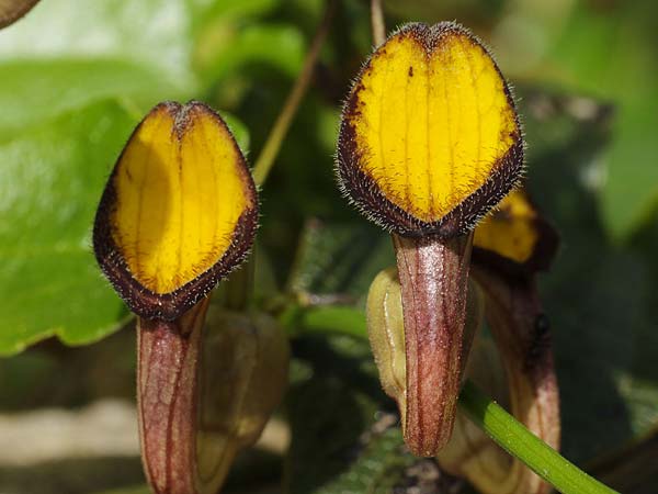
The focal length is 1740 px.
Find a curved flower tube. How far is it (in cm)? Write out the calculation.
Location: (429, 193)
Endpoints: (426, 25), (429, 453)
Size in the image = √((429 − 426)² + (453 − 25)²) = 428 px
Actual size ≈ 3.6 cm
Distance = focal length × actual size ÷ size in the image = 1740 × 3.6 ÷ 428 = 14.6 cm
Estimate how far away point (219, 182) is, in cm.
15.3
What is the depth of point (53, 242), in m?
0.187
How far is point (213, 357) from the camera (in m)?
0.162
